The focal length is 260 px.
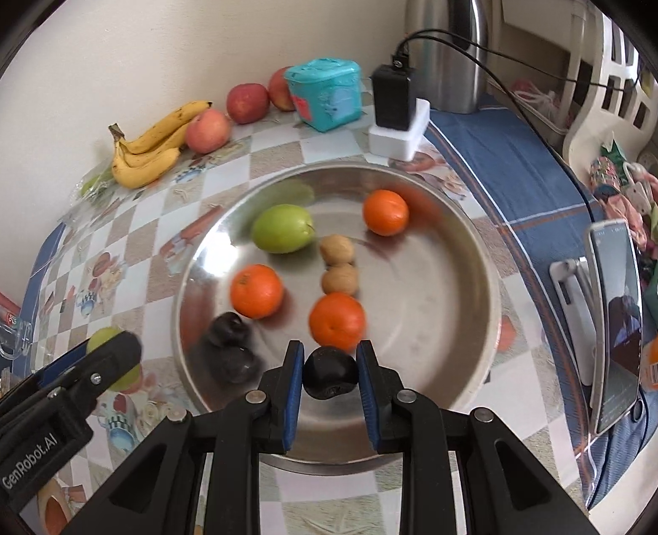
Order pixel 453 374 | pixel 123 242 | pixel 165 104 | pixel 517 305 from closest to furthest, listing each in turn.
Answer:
1. pixel 453 374
2. pixel 517 305
3. pixel 123 242
4. pixel 165 104

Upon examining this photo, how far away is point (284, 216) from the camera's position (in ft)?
0.63

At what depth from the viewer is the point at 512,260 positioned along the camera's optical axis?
17.7 cm

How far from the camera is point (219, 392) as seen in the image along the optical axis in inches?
5.95

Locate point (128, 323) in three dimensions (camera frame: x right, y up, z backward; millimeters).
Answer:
(-219, -58, -215)

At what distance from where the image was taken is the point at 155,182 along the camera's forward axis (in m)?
0.34

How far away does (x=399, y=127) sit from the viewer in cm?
23.4

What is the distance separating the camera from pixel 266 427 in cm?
6.3

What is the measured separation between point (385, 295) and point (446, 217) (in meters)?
0.08

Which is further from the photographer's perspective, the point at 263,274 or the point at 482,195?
the point at 482,195

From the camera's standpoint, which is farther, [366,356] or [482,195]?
[482,195]

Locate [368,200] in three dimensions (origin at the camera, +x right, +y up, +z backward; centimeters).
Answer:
(3.1, 5.2, -19.7)

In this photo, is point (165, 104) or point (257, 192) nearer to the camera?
point (257, 192)

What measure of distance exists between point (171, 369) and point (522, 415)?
0.923 feet

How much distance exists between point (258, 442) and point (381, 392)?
0.04 m

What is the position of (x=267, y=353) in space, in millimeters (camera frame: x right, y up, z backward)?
(-45, -62, -178)

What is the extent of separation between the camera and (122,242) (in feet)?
0.93

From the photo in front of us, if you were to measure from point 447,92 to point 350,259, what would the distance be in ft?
1.02

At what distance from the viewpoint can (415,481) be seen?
0.04 metres

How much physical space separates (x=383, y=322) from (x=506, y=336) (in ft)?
0.31

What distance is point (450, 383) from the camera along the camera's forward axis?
129mm

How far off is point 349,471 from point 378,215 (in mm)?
171

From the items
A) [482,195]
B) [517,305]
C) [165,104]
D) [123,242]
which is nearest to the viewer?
[517,305]
